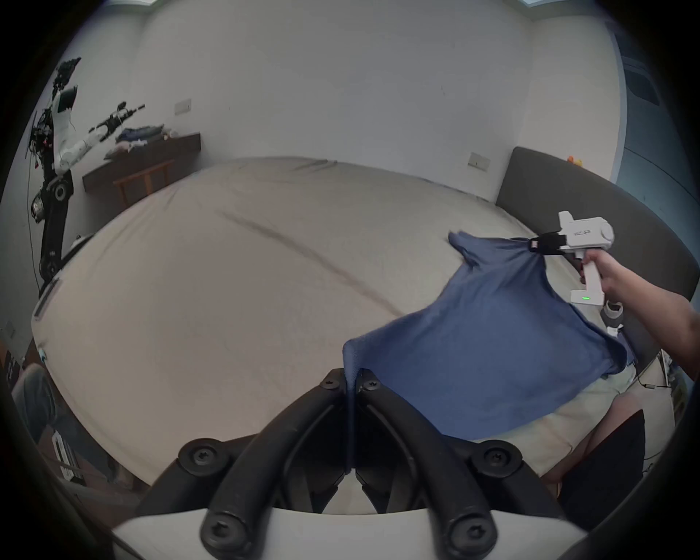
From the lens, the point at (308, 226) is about 45.7 cm away.
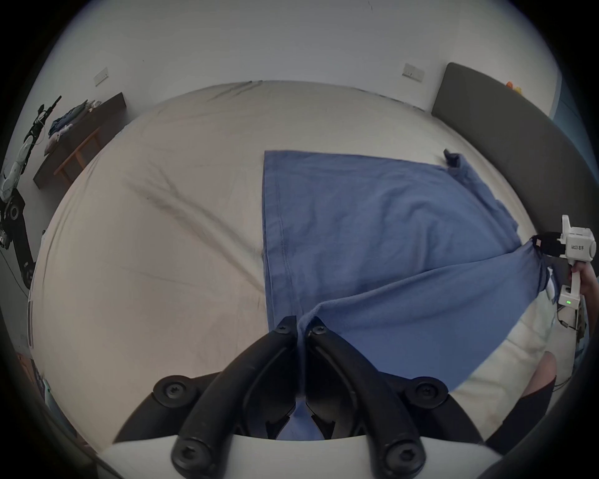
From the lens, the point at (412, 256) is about 18.8 cm away.
